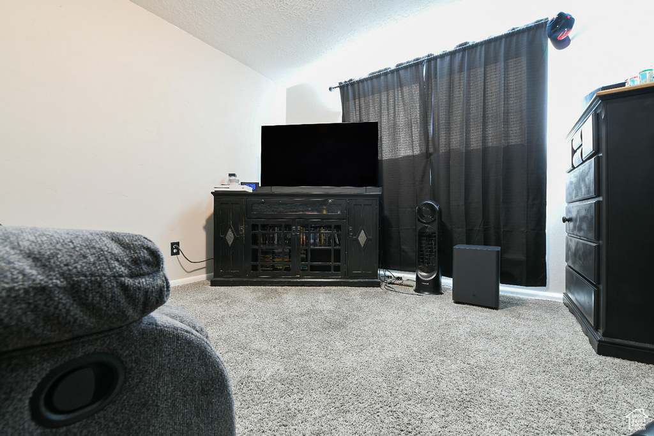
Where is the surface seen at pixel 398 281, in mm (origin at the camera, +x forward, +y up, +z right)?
(2541, -579, 652)

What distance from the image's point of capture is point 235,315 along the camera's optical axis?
5.51 ft

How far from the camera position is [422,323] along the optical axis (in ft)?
5.11

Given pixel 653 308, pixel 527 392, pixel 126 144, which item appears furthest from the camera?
pixel 126 144

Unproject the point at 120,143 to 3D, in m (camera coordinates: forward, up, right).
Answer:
(2.09, 0.55, -1.54)

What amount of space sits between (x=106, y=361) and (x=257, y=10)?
8.88 ft

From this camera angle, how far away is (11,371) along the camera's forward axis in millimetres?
222

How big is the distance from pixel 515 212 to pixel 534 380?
56.2 inches

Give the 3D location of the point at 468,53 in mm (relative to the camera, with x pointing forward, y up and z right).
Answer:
(2318, 1358, 1171)

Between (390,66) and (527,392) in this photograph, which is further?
(390,66)

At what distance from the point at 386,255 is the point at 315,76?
2225 mm

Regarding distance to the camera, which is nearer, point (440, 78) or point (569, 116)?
point (569, 116)

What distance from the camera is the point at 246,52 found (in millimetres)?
2797

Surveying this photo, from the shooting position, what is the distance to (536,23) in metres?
2.03

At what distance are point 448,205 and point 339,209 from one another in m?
0.93

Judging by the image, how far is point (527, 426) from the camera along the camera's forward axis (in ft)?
2.59

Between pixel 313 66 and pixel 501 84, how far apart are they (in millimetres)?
1880

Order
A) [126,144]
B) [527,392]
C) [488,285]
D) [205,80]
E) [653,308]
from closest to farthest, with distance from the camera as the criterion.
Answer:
[527,392]
[653,308]
[488,285]
[126,144]
[205,80]

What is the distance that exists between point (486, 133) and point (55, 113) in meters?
3.06

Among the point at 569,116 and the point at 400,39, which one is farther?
the point at 400,39

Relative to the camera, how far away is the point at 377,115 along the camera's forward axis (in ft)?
9.23

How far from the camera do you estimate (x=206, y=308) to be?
1797mm

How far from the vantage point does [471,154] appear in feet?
7.55
